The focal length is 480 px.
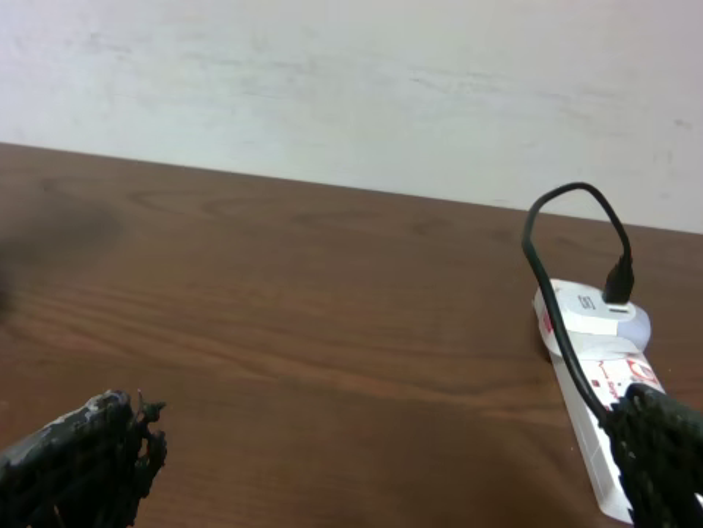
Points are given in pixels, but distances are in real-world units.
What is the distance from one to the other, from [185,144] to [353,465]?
486 mm

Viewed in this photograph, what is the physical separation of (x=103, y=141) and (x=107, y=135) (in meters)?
0.01

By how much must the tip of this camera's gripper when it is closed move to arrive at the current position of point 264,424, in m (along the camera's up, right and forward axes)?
(-0.064, -0.056, 0.199)

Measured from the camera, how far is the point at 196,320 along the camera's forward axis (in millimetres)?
377

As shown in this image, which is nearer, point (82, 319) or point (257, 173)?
point (82, 319)

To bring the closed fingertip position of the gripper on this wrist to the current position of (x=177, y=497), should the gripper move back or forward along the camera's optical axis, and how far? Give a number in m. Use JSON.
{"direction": "forward", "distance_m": 0.157}

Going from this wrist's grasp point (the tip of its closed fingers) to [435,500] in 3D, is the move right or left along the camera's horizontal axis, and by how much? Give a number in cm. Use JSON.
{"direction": "right", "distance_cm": 4.3}

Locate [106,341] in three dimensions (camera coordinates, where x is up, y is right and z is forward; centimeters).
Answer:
(-5.6, -17.9, 35.2)

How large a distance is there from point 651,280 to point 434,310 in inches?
9.15

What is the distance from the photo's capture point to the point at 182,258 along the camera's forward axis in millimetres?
452

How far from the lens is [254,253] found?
46.5 cm

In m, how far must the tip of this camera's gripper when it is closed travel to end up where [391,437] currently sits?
0.21

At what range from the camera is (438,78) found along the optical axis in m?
0.53

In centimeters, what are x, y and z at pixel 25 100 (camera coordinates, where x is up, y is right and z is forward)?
(20.9, -41.7, 61.6)

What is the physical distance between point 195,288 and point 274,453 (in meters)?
0.19

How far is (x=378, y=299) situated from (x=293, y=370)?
107 millimetres

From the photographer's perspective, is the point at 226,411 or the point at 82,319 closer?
the point at 226,411

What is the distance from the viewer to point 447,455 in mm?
279

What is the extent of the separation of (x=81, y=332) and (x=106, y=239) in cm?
14.3

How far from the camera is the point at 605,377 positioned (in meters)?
0.30

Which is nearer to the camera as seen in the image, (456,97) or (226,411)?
(226,411)

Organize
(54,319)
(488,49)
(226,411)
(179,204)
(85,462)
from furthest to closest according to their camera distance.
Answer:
(179,204) → (488,49) → (54,319) → (226,411) → (85,462)

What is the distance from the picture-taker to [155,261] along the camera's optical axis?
1.460ft

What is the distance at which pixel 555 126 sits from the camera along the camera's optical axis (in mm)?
535

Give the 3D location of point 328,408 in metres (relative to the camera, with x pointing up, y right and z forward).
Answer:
(-0.093, -0.014, 0.307)

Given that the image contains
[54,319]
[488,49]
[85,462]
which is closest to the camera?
[85,462]

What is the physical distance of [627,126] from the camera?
1.718ft
